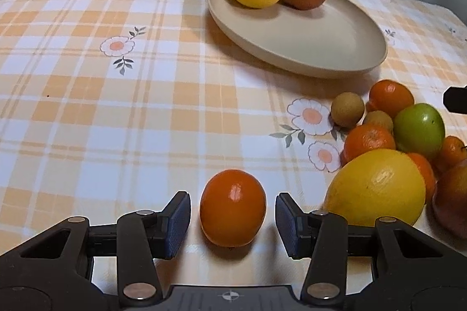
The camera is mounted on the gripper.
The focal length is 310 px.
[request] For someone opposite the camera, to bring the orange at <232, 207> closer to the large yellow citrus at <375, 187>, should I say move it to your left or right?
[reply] Left
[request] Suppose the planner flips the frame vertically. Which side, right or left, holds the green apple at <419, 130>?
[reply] Right
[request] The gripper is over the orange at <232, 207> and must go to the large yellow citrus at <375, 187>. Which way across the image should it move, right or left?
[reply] Right
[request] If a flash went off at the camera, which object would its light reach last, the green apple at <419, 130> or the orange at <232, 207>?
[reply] The green apple
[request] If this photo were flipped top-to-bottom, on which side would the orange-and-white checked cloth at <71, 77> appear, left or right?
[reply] Left
